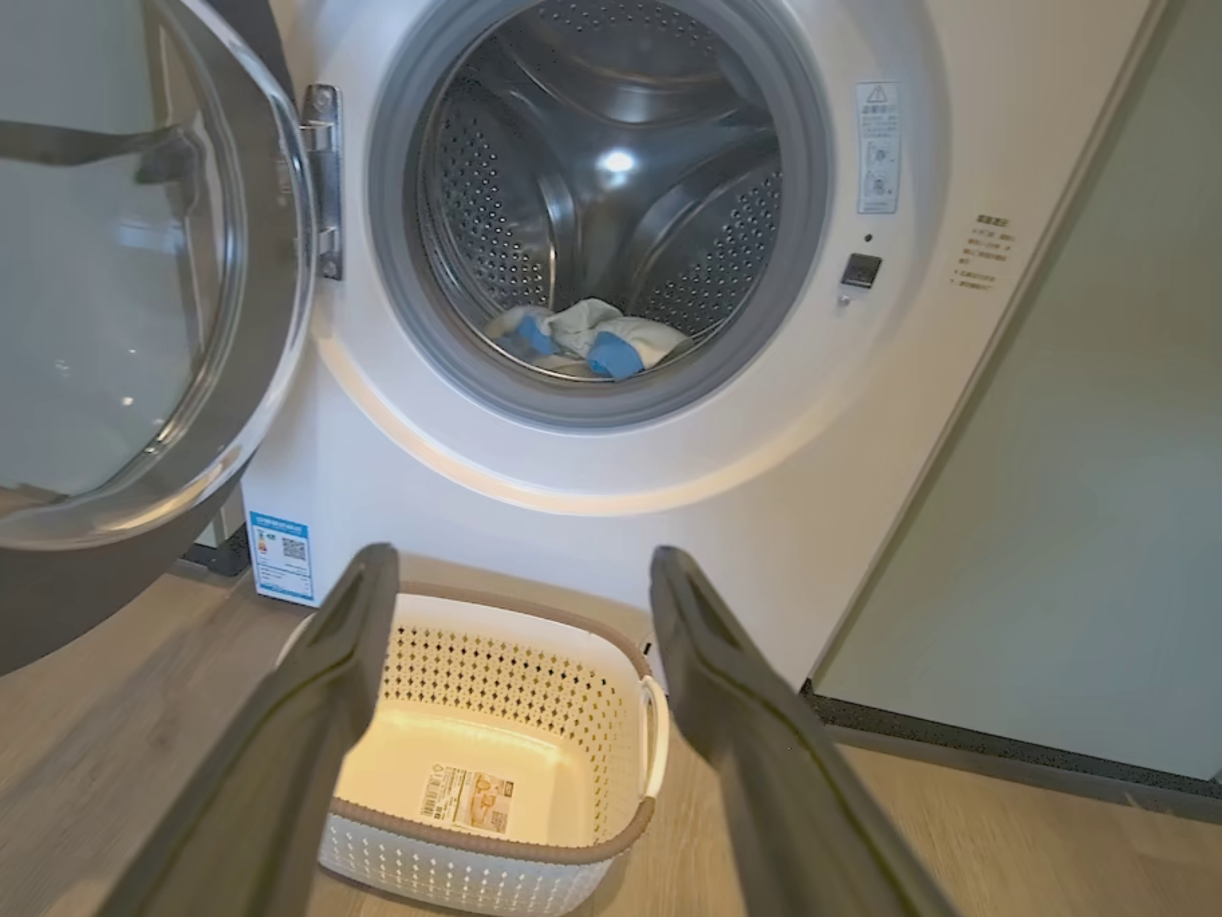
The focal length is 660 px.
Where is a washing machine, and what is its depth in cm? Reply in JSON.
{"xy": [81, 276], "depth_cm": 34.7}
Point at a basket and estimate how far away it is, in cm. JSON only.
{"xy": [499, 786], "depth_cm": 61.6}
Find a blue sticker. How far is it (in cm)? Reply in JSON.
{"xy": [278, 534], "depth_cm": 70.1}
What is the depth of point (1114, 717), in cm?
59.9
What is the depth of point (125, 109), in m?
0.33
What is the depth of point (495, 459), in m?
0.61
